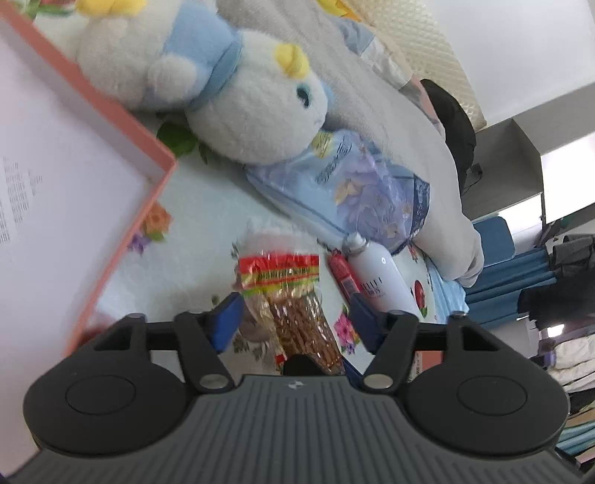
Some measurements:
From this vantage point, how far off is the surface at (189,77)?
5.6 in.

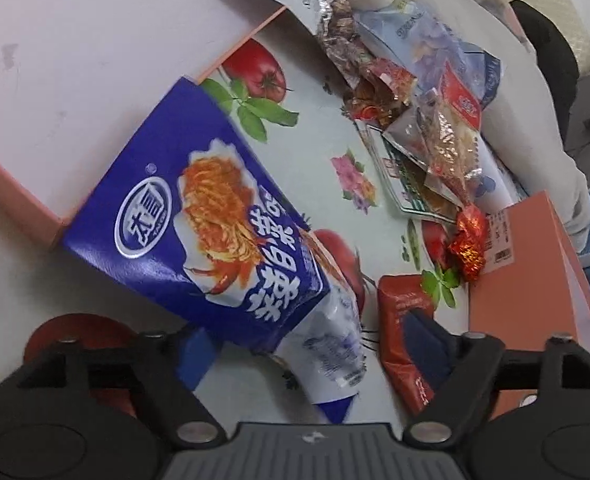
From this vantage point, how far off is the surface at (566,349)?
3.2 in.

